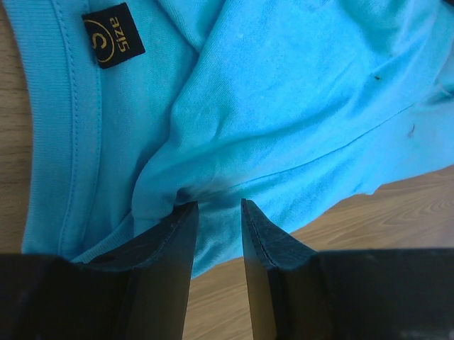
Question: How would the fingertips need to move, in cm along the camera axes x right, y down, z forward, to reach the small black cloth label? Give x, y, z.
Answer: (-3.3, -6.4, -6.0)

